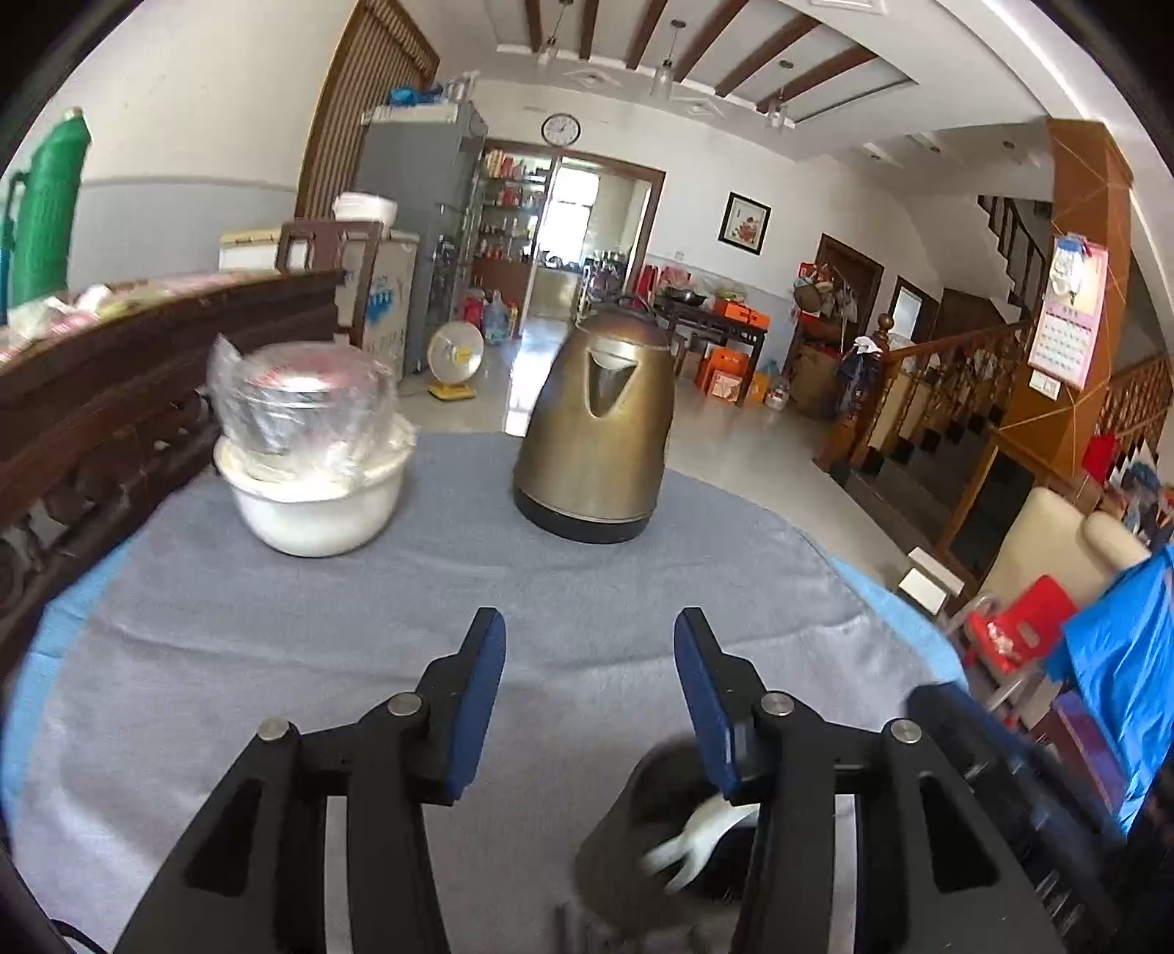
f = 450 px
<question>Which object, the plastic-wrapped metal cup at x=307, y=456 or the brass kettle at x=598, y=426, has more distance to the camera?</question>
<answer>the brass kettle</answer>
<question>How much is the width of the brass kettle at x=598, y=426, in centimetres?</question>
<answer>14 centimetres</answer>
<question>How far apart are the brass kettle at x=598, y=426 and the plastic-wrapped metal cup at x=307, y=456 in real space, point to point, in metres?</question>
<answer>0.25 metres</answer>
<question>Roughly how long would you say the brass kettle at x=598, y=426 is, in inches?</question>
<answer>9 inches</answer>
